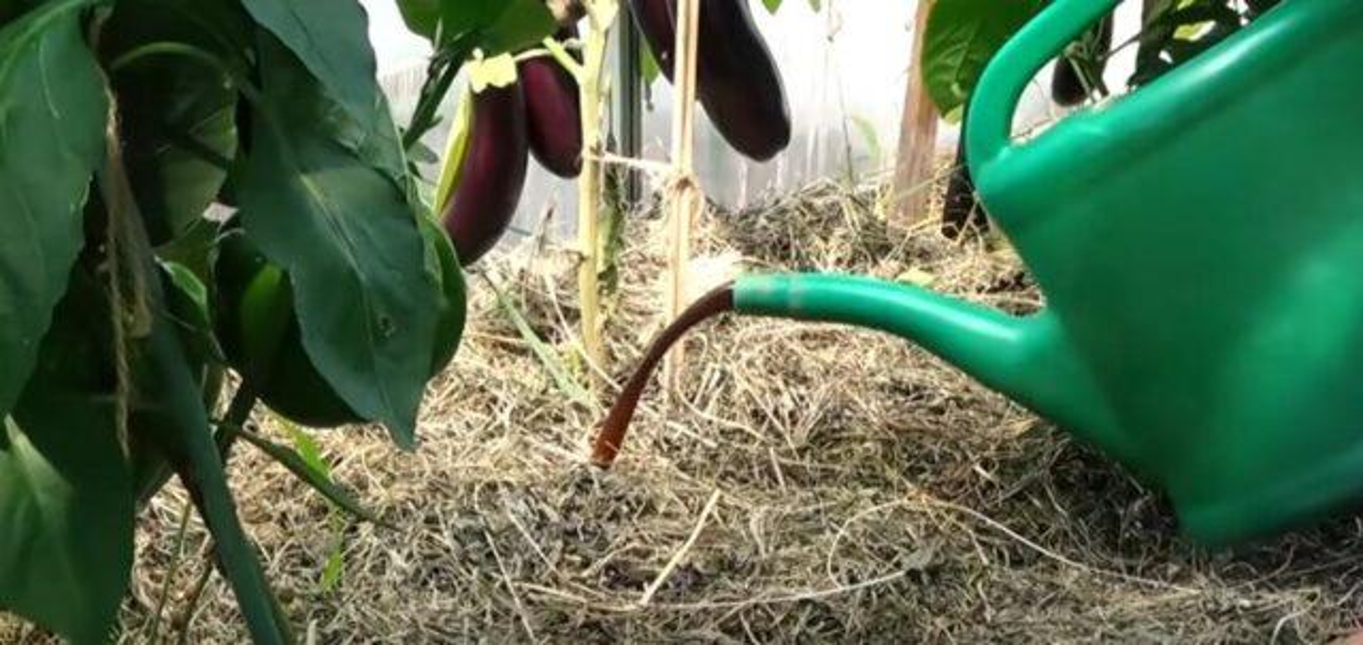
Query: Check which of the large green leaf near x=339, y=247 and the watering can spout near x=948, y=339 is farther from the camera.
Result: the watering can spout
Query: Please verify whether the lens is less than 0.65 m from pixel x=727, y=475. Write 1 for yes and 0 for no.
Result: 0
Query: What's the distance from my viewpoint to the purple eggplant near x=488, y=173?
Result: around 1.70 m
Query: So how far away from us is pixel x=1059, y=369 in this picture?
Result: around 1.35 m
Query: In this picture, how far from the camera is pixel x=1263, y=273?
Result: around 1.27 m
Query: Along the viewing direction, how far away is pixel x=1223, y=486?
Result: around 1.31 m
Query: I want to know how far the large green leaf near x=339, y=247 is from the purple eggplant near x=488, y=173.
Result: around 0.72 m
